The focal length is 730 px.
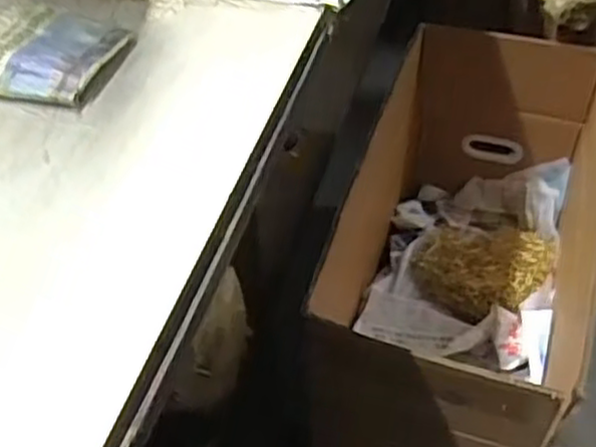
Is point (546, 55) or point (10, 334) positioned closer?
point (10, 334)

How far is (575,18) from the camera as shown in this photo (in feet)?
3.64

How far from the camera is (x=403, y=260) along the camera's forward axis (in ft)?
4.13

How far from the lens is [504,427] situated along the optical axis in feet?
2.62

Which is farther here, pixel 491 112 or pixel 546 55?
pixel 491 112

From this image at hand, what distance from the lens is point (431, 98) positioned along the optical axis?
4.154 ft

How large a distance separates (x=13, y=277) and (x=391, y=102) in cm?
91.2

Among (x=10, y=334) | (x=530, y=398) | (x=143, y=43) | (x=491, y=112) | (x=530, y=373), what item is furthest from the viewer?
(x=491, y=112)

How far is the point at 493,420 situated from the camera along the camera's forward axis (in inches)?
31.33

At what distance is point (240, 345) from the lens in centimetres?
93.5

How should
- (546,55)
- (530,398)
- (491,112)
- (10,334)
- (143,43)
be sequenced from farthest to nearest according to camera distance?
1. (491,112)
2. (546,55)
3. (530,398)
4. (143,43)
5. (10,334)

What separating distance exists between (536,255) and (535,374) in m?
0.26

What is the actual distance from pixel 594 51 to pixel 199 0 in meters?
0.72

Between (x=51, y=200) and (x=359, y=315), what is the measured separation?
2.465ft

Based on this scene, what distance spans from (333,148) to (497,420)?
773 mm

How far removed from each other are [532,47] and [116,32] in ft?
2.54

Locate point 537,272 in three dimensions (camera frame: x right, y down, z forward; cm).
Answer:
(38.6, 7.9, 119.5)

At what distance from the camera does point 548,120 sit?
1.26 meters

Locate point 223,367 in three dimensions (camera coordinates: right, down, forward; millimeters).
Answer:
(-95, 182, 926)

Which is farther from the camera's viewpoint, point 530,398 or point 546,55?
point 546,55

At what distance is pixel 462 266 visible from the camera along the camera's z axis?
47.68 inches

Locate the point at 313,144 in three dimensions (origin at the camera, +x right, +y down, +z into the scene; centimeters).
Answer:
(3.0, -15.2, 140.4)

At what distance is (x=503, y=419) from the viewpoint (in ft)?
2.57
